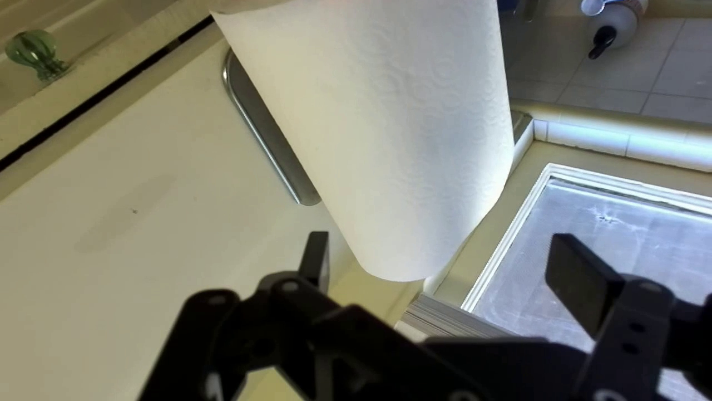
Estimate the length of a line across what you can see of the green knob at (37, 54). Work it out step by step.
Actual size: about 2.6 cm
Edges: (30, 66), (51, 35)
Size in the image = sqrt((51 - 30)^2 + (66 - 35)^2) = 37 px
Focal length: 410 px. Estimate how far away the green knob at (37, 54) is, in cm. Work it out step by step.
Distance from the camera = focal length * actual size / size in the image = 410 * 2.6 / 37 = 28.8 cm
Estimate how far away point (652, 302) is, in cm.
10.9
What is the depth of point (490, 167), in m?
0.389
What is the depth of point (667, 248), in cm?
58.7
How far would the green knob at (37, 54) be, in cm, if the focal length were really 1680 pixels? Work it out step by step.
Distance from the camera = focal length * actual size / size in the image = 1680 * 2.6 / 37 = 118.1 cm
